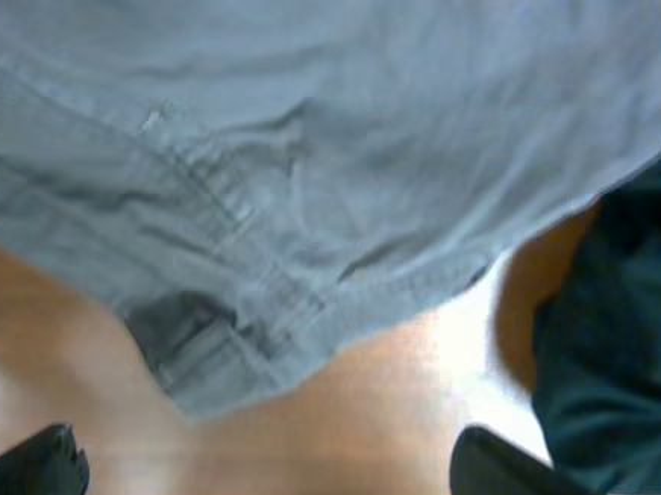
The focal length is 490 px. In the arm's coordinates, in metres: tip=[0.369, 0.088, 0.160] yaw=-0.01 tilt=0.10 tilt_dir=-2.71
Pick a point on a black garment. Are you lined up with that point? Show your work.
Black garment: at (645, 326)
Going straight down, the gripper lands at: (297, 186)
Error right in the picture: about 0.155 m
Error up in the picture: about -0.044 m
Picture right, in the arm's axes = (cos(yaw), sin(yaw)) = (cos(-0.01), sin(-0.01)) = (1.000, -0.010)
Picture up, in the arm's axes = (-sin(yaw), cos(yaw)) = (0.010, 1.000)
Move = error right * picture right + error up * picture up = 0.155 * (1.000, -0.010) + (-0.044) * (0.010, 1.000) = (0.155, -0.046) m
New position = tip + move = (0.369, 0.088) + (0.155, -0.046) = (0.524, 0.042) m
Distance to move = sqrt(0.155^2 + (-0.046)^2) = 0.162 m
Lined up (within 0.02 m)? 0.162 >= 0.02, so no
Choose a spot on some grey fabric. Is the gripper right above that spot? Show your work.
Grey fabric: at (264, 164)
Going straight down, the gripper lands at: (297, 186)
Error right in the picture: about -0.017 m
Error up in the picture: about 0.011 m
Picture right, in the arm's axes = (cos(yaw), sin(yaw)) = (cos(-0.01), sin(-0.01)) = (1.000, -0.010)
Picture up, in the arm's axes = (-sin(yaw), cos(yaw)) = (0.010, 1.000)
Move = error right * picture right + error up * picture up = -0.017 * (1.000, -0.010) + 0.011 * (0.010, 1.000) = (-0.017, 0.011) m
New position = tip + move = (0.369, 0.088) + (-0.017, 0.011) = (0.352, 0.099) m
Distance to move = sqrt((-0.017)^2 + 0.011^2) = 0.02025 m
Lined up (within 0.02 m)? 0.02025 >= 0.02, so no
